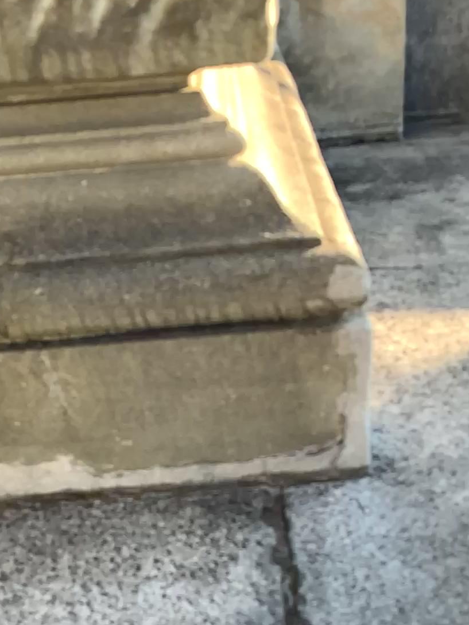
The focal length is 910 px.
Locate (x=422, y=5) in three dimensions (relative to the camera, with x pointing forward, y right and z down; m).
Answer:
(3.08, 0.61, -1.00)

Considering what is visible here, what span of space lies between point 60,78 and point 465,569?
786 mm

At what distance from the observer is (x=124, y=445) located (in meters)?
1.26

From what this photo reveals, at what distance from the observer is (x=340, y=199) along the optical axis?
2418 millimetres

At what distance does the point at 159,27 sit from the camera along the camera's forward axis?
1.13 meters

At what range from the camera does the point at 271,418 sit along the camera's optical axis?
1.25m

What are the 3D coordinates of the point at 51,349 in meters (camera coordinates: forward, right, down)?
(1.20, -0.24, 0.05)

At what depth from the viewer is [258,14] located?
1153mm

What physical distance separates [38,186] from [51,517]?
1.51 feet

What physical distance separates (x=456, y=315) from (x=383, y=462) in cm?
54

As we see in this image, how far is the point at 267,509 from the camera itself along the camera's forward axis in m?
1.24

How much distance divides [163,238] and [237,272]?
0.38 ft

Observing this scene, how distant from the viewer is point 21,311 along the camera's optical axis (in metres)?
1.18

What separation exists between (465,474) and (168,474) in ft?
1.38

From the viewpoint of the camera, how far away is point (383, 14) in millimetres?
2841

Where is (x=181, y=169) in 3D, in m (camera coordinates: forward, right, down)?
(1.24, -0.07, -0.19)

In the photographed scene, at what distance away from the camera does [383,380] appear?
155cm
